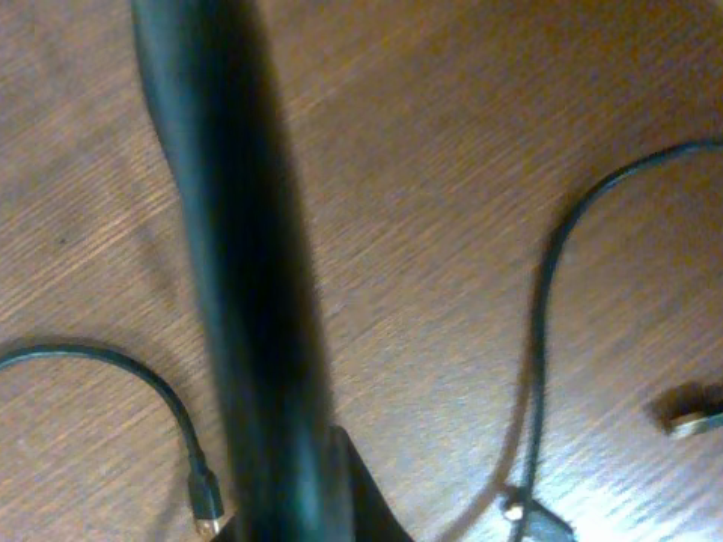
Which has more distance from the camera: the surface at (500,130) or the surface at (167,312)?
the surface at (500,130)
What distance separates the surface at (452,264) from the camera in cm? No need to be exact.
26 centimetres
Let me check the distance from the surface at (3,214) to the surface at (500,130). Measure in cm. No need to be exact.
27 centimetres
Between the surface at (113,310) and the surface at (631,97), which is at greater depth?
the surface at (631,97)
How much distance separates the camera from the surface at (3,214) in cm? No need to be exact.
23 centimetres
